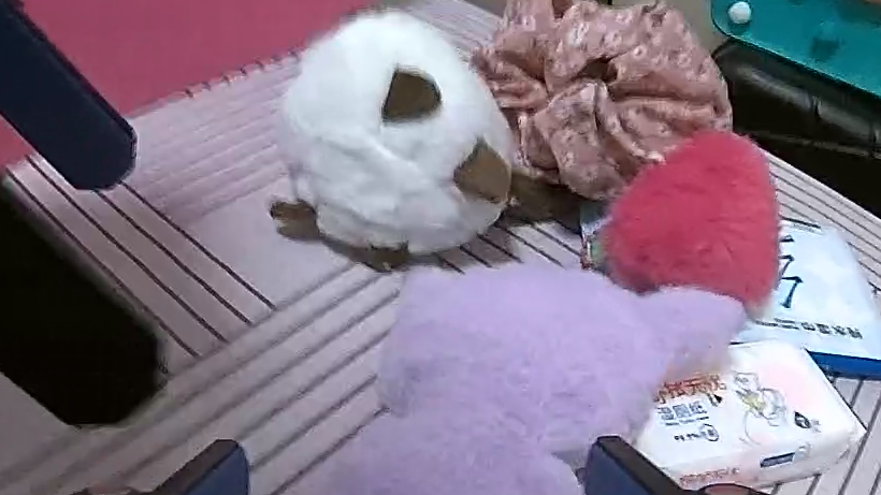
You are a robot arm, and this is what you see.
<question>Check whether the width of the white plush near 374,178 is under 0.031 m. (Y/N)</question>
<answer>N</answer>
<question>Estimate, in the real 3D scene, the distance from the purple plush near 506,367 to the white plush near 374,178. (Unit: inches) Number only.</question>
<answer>3.2</answer>
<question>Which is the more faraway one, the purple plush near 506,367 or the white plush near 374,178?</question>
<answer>white plush</answer>
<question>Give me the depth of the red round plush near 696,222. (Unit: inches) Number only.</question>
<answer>9.2</answer>
